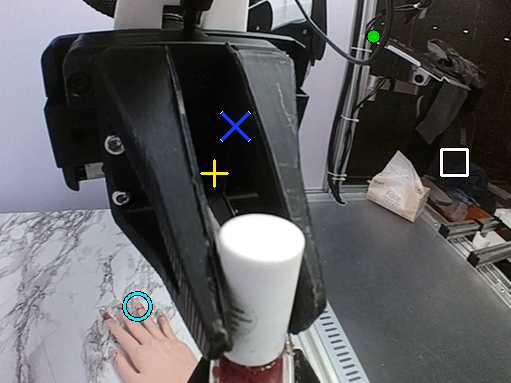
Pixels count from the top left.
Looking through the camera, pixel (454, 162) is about 1.35 m away.
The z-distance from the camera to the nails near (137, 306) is 0.37 m.
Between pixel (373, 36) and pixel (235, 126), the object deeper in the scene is pixel (373, 36).
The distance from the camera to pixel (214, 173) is 0.11 m.
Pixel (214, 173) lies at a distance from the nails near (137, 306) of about 0.34 m.
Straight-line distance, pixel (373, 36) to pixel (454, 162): 1.11 m.
